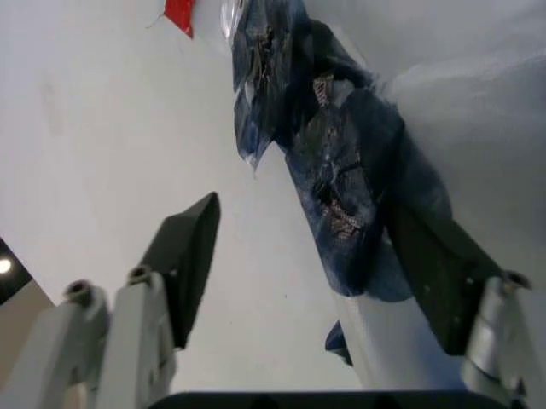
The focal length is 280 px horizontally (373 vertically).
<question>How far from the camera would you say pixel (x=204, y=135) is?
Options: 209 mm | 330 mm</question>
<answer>209 mm</answer>
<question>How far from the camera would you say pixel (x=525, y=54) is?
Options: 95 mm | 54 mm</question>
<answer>95 mm</answer>
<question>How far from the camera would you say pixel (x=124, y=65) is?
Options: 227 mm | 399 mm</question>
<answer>227 mm</answer>
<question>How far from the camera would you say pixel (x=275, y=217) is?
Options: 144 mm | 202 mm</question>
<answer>202 mm</answer>
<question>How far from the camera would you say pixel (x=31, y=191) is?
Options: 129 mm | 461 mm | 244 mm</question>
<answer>461 mm</answer>
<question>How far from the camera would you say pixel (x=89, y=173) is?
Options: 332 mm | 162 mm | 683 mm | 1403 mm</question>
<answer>332 mm</answer>
